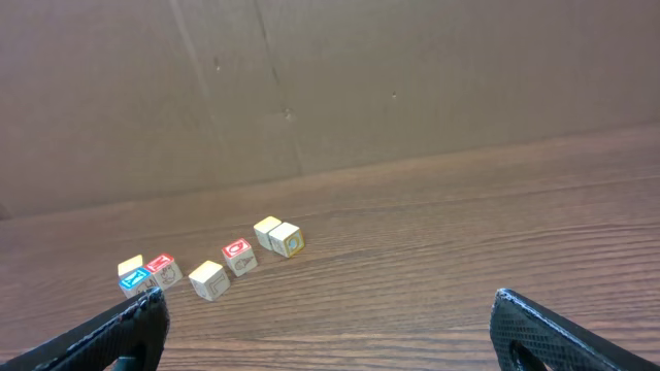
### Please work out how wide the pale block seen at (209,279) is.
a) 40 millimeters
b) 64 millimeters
a)

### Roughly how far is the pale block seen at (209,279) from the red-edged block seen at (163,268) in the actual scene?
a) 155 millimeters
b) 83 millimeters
b)

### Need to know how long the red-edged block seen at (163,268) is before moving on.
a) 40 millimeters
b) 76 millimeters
a)

